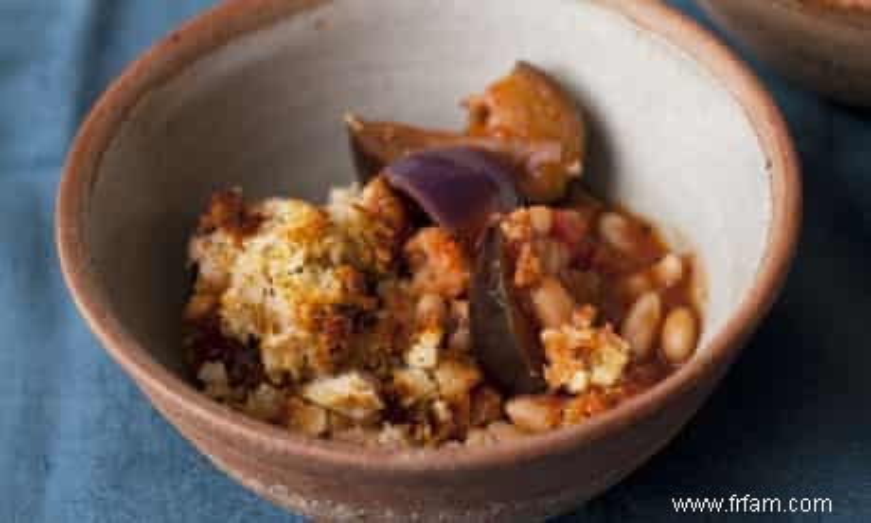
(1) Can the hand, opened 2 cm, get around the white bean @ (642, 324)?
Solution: Yes
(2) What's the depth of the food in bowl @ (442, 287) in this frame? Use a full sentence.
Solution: The camera's distance to the food in bowl @ (442, 287) comes out to 39.6 cm.
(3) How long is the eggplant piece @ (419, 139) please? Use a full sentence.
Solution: The true length of the eggplant piece @ (419, 139), not its pixel size, is 5.0 cm.
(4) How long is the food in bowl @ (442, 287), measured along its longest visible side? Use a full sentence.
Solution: The length of the food in bowl @ (442, 287) is about 11.0 cm.
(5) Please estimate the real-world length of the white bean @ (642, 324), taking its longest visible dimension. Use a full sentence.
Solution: Tip to tip, the white bean @ (642, 324) measures about 1.4 cm.
